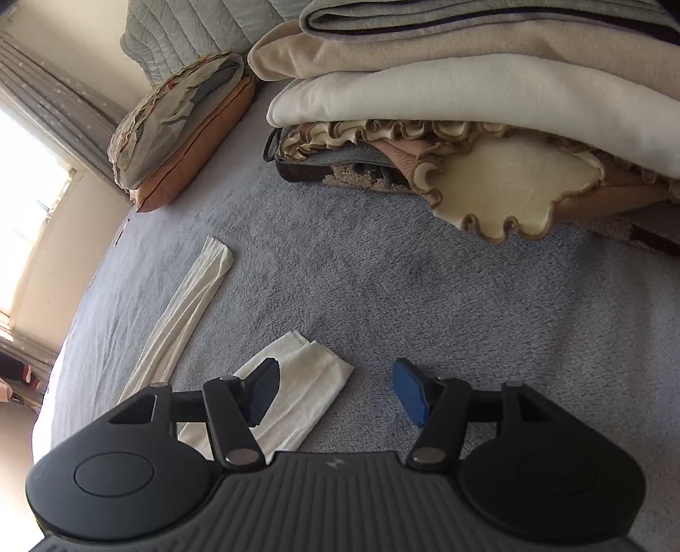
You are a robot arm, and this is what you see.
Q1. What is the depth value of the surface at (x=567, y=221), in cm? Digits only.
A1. 10.3

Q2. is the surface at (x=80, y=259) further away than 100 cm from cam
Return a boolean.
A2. true

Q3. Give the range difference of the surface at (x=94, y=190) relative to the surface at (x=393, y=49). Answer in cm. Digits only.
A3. 163.9

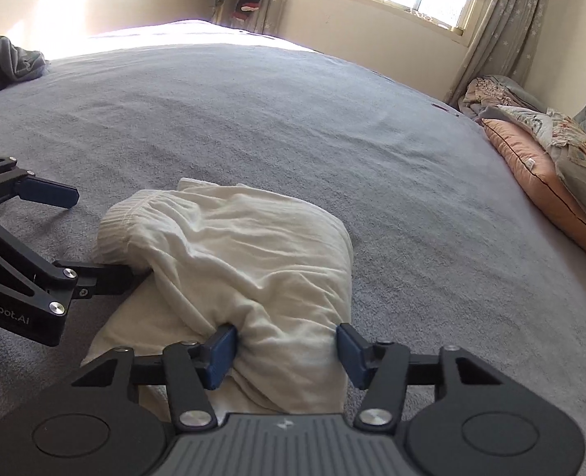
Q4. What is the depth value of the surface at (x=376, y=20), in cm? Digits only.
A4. 184.7

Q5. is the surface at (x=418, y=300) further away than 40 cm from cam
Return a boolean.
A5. false

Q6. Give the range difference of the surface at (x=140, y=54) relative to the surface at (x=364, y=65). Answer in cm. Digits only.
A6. -142.2

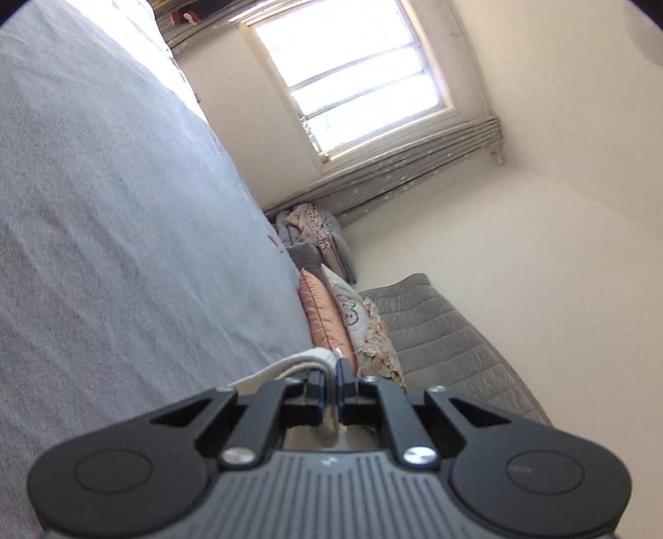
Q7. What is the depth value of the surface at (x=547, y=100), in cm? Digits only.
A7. 151.8

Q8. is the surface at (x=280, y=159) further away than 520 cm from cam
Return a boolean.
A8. false

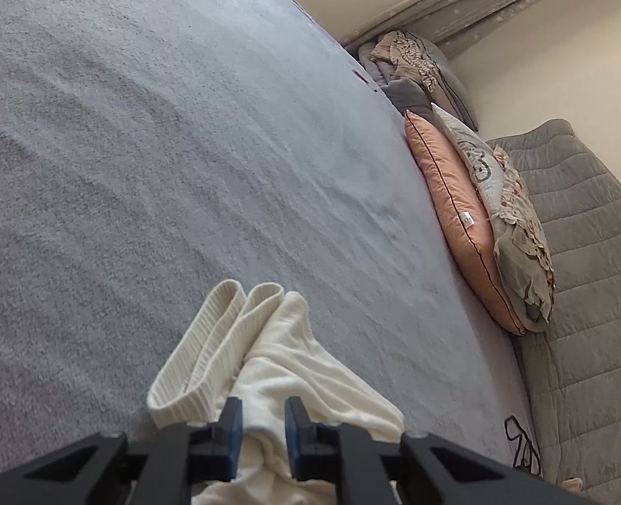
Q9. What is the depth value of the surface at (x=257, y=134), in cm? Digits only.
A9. 39.3

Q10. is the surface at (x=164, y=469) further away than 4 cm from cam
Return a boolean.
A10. true

